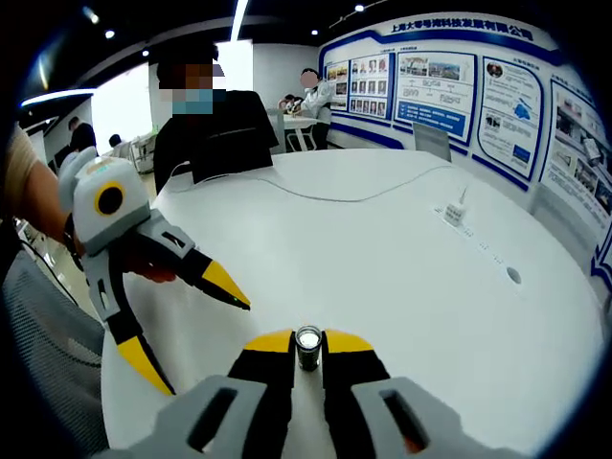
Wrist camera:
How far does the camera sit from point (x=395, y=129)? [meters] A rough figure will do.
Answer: 2.42
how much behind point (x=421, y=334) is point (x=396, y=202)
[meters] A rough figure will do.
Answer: 0.22
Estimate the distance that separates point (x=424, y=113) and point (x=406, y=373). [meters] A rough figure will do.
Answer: 2.65
